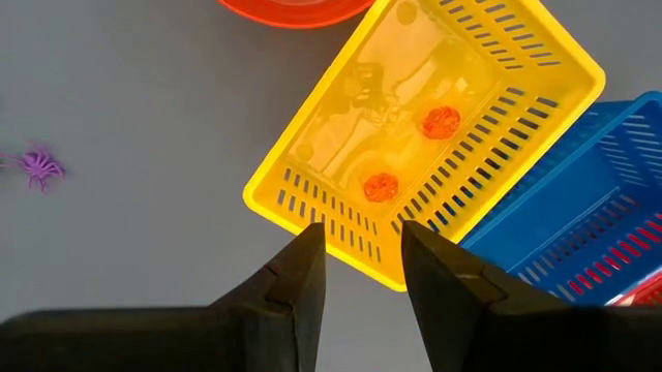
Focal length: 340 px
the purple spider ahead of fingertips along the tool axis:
10 cm
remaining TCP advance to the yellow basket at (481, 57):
12 cm
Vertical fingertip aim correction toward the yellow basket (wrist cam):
up
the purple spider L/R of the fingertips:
left
